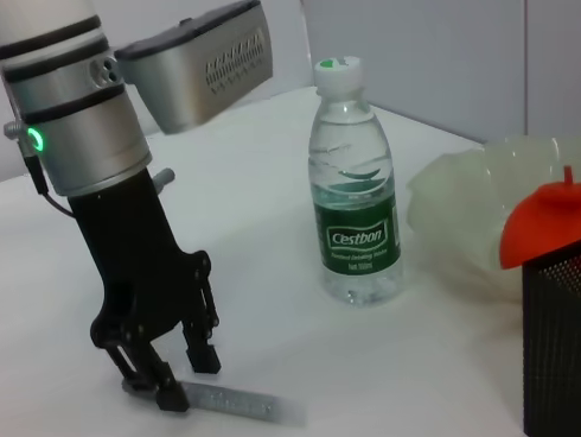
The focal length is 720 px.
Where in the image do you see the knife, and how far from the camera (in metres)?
[235,400], 0.450 metres

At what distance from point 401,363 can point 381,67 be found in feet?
1.652

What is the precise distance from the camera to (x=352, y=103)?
1.571 ft

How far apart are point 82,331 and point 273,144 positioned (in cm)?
37.8

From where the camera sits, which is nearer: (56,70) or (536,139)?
(56,70)

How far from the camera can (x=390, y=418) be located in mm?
430

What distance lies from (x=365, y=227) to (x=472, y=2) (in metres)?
0.329

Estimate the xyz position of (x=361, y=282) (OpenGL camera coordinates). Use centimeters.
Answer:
(5.1, -4.6, -52.1)

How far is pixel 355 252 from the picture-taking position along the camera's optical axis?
0.510 metres

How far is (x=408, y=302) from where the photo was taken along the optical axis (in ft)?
1.742

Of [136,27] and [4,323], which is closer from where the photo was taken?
[4,323]

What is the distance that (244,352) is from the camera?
0.507 m

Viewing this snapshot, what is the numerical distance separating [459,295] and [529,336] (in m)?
0.161

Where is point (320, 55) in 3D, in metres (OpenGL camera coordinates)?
(0.043, 0.230, -1.007)

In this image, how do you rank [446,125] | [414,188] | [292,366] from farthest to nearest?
[446,125] → [414,188] → [292,366]

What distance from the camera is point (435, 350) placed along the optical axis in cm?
47.9

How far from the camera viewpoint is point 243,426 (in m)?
0.442

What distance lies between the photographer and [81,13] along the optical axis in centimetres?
36.1
